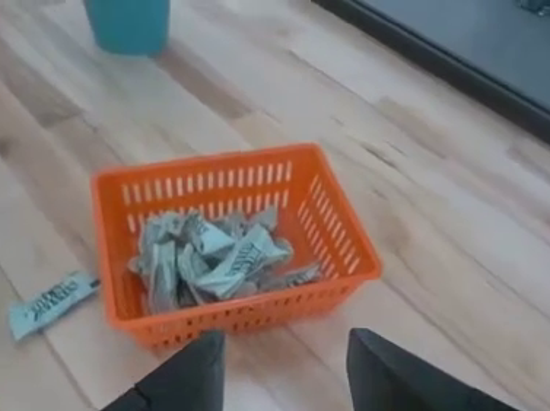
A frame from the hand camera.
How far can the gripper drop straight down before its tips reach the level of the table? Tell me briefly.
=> The tool tip's height over the table is 0.173 metres.
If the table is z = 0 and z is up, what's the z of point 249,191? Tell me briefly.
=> Point 249,191 is 0.027 metres above the table.
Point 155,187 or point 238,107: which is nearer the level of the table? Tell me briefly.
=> Of point 155,187 and point 238,107, point 238,107 is lower.
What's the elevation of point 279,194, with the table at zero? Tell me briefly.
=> Relative to the table, the height of point 279,194 is 0.020 metres.
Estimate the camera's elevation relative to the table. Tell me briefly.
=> The lens's height over the table is 0.272 metres.
